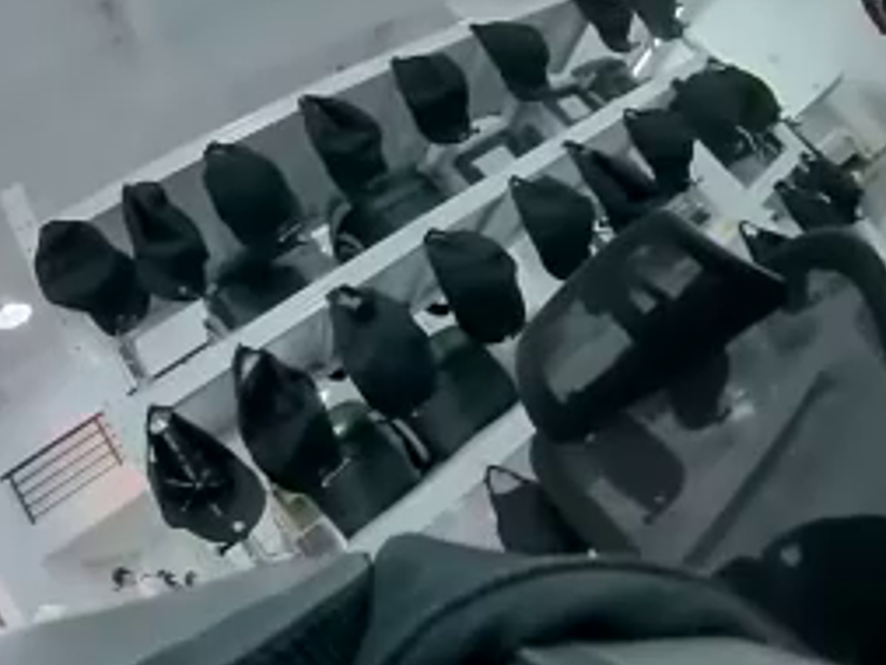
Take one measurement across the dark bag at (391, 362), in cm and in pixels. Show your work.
Actual span ≈ 25.6 cm
Edges: (342, 287), (419, 403)
Apparent span = √((419 - 342)² + (403 - 287)²) = 139 px
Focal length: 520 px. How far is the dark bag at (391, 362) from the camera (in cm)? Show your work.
Distance from the camera = focal length × actual span / apparent span = 520 × 25.6 / 139 = 95.8 cm
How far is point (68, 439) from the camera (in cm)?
571.8
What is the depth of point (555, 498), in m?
0.748
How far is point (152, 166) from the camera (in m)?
1.067
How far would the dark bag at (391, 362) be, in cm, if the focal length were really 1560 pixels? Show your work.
Distance from the camera = focal length × actual span / apparent span = 1560 × 25.6 / 139 = 287.3 cm
